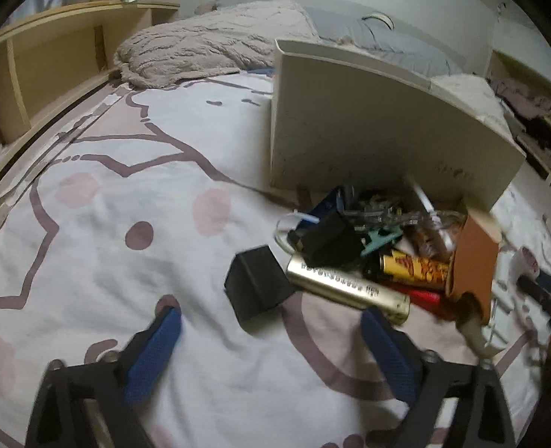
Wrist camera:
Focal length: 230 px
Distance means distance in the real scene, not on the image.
Input: I want to know how far point (x=386, y=340) is from point (x=278, y=424).
Output: 6.1 centimetres.
Input: how far away is point (x=386, y=340) from the camera in this shot
Output: 7.7 centimetres.
Input: Between point (x=204, y=241) and point (x=334, y=213), how far is it?
Output: 7.9 centimetres.
Input: Tell me the distance from the viewpoint to point (x=204, y=241).
Output: 13.6 centimetres.
Input: Is distance camera to point (x=334, y=213) smaller than 20 centimetres? True or false?
Output: True.
Input: Point (x=400, y=139) is how far from the camera?
Output: 15.6 centimetres.
Input: What's the camera's distance to point (x=319, y=201)?
Output: 19.0 centimetres.
